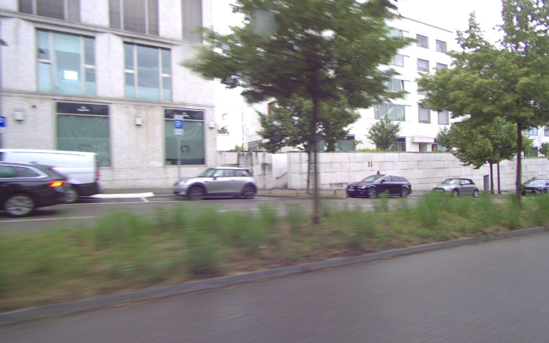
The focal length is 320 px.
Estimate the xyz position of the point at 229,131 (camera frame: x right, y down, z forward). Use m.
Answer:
(-11.21, -9.61, 79.29)

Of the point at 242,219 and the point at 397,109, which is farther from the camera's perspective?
the point at 397,109

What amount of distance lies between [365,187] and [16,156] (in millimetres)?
15962

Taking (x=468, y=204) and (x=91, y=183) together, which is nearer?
(x=468, y=204)

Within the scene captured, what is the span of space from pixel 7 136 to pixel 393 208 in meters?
18.8

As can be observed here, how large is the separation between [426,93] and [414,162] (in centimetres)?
2106

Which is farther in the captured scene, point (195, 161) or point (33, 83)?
point (195, 161)

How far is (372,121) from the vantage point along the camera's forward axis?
35540mm

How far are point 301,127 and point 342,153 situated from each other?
1111cm

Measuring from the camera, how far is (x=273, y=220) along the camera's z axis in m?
6.40

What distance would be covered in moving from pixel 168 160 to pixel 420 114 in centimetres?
3253

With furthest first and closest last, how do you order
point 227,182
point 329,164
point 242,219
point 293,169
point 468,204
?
point 329,164
point 293,169
point 227,182
point 468,204
point 242,219

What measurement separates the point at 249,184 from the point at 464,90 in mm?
9400

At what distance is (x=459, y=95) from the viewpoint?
31.8 feet

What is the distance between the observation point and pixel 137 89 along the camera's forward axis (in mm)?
19878

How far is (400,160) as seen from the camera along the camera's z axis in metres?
30.6

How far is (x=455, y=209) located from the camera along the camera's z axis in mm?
9110

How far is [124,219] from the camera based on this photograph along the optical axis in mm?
5434

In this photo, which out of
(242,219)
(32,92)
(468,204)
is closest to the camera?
(242,219)

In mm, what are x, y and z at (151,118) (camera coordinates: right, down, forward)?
(-7616, -3152, 19869)

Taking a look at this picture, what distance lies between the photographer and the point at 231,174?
14603 millimetres

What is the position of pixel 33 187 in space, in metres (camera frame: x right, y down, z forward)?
(-6.56, 0.43, 8.87)

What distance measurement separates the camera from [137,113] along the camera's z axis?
63.9 feet
